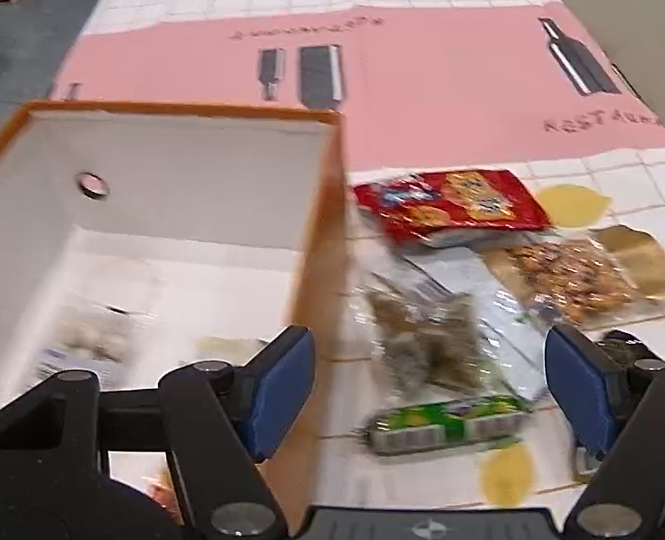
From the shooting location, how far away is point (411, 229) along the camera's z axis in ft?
1.268

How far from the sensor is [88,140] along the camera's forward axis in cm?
37.7

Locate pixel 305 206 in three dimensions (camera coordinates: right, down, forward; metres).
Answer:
(-0.017, -0.039, 0.385)

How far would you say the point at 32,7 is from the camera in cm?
173.0

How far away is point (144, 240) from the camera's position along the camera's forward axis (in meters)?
0.433

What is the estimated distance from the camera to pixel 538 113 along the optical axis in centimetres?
51.7

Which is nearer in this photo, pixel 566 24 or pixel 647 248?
pixel 647 248

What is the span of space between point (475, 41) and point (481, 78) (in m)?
0.074

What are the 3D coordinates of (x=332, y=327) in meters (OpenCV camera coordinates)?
(-0.001, 0.032, 0.347)

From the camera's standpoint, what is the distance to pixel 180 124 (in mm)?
357

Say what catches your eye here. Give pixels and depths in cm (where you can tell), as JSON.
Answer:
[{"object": "orange box", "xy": [334, 218]}, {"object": "small green wrapped roll", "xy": [447, 422], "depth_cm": 30.8}, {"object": "red cracker pack", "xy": [455, 205], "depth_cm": 40.0}]

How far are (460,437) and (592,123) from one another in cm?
33.0

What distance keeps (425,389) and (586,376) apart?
0.217m

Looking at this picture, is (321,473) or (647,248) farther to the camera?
(647,248)

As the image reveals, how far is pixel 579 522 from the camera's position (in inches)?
2.30

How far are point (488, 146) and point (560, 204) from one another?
0.278 ft

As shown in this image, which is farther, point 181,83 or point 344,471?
point 181,83

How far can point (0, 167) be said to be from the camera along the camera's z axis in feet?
1.125
